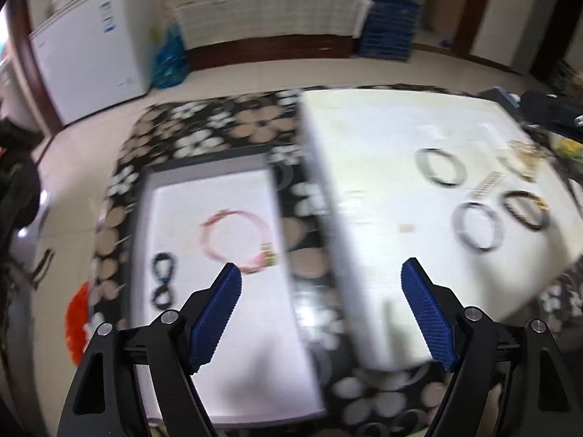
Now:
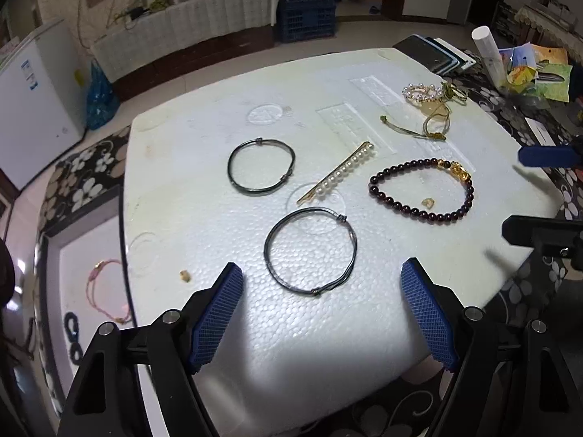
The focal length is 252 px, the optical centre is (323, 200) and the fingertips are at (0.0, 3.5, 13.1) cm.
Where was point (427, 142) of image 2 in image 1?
[525, 181]
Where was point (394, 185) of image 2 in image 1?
[512, 201]
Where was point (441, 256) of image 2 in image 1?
[533, 246]
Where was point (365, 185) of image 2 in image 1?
[499, 197]
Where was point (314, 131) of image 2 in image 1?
[467, 155]
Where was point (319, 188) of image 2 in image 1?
[478, 192]
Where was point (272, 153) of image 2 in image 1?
[448, 162]
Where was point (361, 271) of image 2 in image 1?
[503, 245]
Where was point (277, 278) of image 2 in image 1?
[469, 240]
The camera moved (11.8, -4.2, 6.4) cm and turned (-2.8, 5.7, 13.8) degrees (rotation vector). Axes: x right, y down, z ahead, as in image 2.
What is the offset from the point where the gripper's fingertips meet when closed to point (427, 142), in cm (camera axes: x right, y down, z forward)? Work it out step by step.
Same point in image 1: (525, 181)
Lens distortion: too large to triangulate
Depth by eye ≈ 17.8 cm
Right of the camera ≈ 8.0 cm
Down from the camera ≈ -4.5 cm
Offset = (right, down, depth) − fingertips = (8.0, -4.5, 17.8) − (0.0, 3.5, 13.1) = (8.0, -8.0, 4.7) cm
Between the fingers? no
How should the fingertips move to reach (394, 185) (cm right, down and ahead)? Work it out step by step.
Same point in image 1: (512, 201)
Lens distortion: too large to triangulate
Depth by eye ≈ 15.3 cm
Right of the camera = (x − centre x) × depth / focal length = (394 − 323) × 15.3 / 252 = 4.3 cm
Down from the camera = (y − centre y) × depth / focal length = (185 − 200) × 15.3 / 252 = -0.9 cm
Offset = (right, down, depth) − fingertips = (4.3, -0.9, 15.3) − (0.0, 3.5, 13.1) = (4.3, -4.4, 2.2) cm
Between the fingers? no
